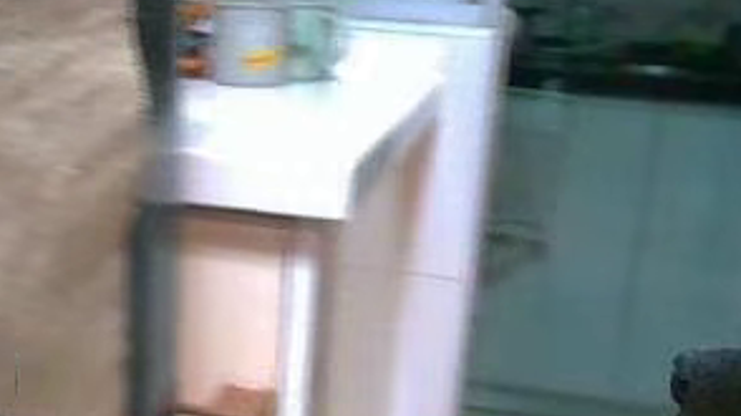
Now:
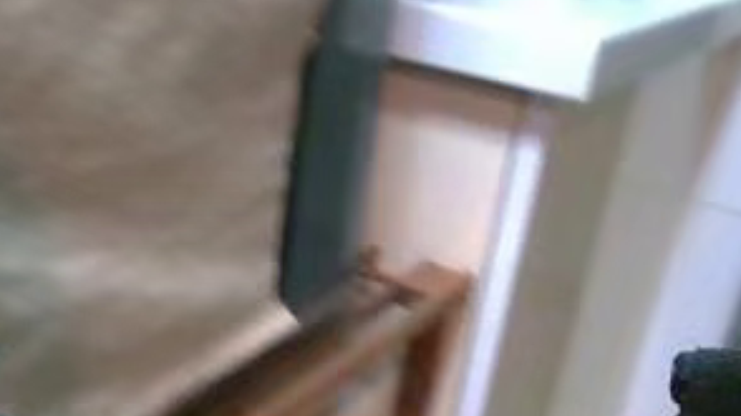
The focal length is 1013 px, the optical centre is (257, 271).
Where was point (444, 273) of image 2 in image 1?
[247, 394]
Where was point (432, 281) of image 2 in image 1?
[239, 404]
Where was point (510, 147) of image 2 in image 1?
[283, 268]
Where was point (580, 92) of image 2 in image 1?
[343, 211]
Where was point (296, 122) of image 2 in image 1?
[125, 292]
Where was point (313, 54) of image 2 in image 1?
[136, 228]
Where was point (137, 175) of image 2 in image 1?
[16, 384]
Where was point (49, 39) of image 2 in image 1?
out of view
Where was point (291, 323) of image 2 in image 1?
out of view
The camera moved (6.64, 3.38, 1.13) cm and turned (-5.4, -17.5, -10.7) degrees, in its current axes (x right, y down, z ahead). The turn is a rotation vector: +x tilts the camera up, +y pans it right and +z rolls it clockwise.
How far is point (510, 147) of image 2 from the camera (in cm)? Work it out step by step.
Same point in image 1: (283, 268)
Lens distortion: small
With the camera's turn undone = (283, 268) rotated by (5.4, 17.5, 10.7) degrees = (614, 205)
Disparity in x = 614 - 510 = 104 px
Pixels from centre = 614 - 257 = 357 px
Depth = (focal length × move right - pixels from centre × move ahead) / disparity = (1013 × 6.64 - 357 × 1.13) / 104 = (6726.32 - 403.41) / 104 = 6322.91 / 104 = 60.8 cm
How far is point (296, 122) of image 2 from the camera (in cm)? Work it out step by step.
Same point in image 1: (125, 292)
Lens distortion: small
With the camera's turn undone = (125, 292) rotated by (5.4, 17.5, 10.7) degrees = (443, 200)
Disparity in x = 443 - 296 = 147 px
Pixels from centre = 443 - 257 = 186 px
Depth = (focal length × move right - pixels from centre × move ahead) / disparity = (1013 × 6.64 - 186 × 1.13) / 147 = (6726.32 - 210.18) / 147 = 6516.14 / 147 = 44.3 cm
